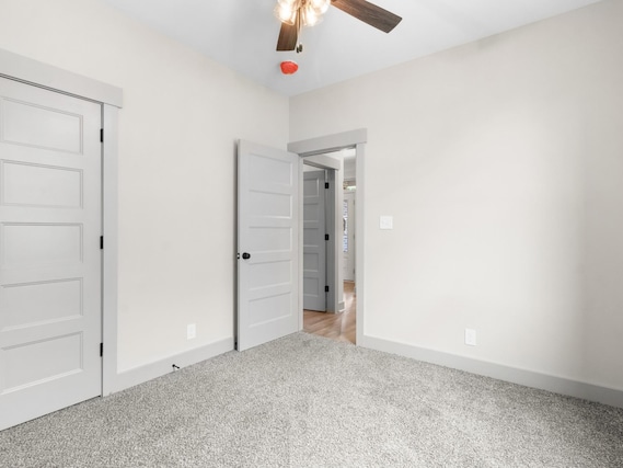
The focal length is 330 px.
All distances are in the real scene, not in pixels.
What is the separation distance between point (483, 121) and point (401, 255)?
128cm

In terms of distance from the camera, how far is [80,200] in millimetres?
2220

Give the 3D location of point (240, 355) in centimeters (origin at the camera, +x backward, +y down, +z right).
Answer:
(-302, 109, -63)

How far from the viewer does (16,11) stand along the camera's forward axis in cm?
198

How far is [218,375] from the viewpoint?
261 centimetres

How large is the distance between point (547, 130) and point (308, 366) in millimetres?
2533

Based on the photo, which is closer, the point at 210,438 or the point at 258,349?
the point at 210,438

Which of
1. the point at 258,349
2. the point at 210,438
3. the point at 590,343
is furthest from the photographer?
the point at 258,349

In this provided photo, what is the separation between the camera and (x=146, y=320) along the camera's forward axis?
2.56 metres

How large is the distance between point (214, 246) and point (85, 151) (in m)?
1.19

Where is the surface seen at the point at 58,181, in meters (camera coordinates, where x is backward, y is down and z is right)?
(-2.13, -0.33, -1.56)

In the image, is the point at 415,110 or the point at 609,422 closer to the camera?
the point at 609,422

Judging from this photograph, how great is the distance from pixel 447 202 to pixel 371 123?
1063 mm

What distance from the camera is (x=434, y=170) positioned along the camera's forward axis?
280cm

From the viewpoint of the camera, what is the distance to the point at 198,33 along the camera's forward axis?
262cm

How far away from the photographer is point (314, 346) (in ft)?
10.6

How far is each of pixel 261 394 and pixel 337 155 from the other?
3.28 meters

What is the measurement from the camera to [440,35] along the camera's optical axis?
256 cm

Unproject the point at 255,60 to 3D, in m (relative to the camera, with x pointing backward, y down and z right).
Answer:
(-3.00, -1.54, -0.49)

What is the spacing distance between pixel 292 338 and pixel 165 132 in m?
2.28

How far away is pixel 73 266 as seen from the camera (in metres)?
2.20

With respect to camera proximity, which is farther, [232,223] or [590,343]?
[232,223]

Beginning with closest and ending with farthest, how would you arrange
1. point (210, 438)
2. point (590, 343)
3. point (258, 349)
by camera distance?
point (210, 438)
point (590, 343)
point (258, 349)
